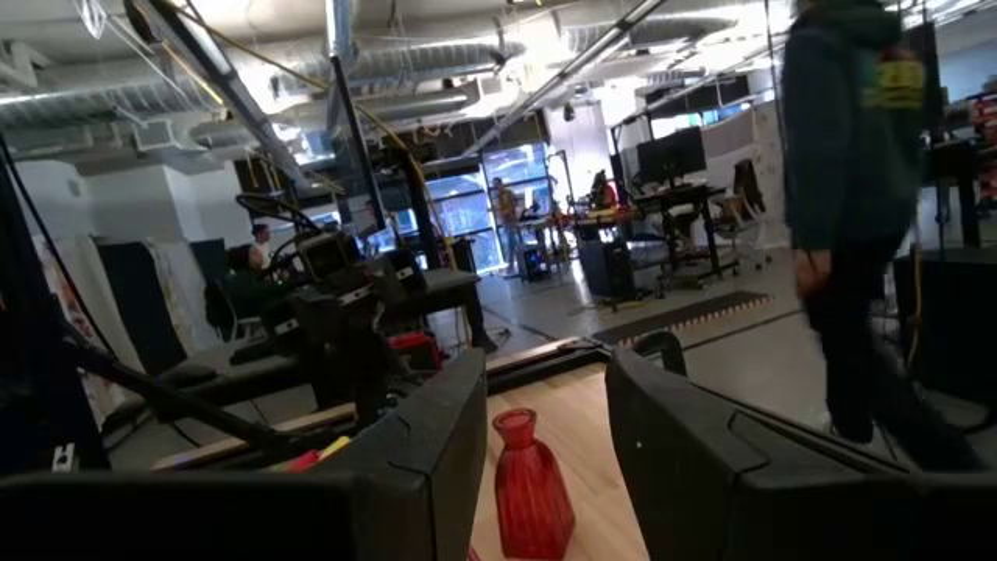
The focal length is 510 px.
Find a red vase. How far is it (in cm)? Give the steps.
Location: (531, 493)
Opposite edges: (496, 489), (562, 480)
Span in the image = sqrt((562 - 496)^2 + (489 - 480)^2) = 67 px
Real span: about 5.4 cm
Depth = focal length * real span / span in the image = 510 * 5.4 / 67 = 41.1 cm
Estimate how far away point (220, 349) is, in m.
1.29
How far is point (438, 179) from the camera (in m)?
5.70
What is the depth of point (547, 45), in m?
4.84
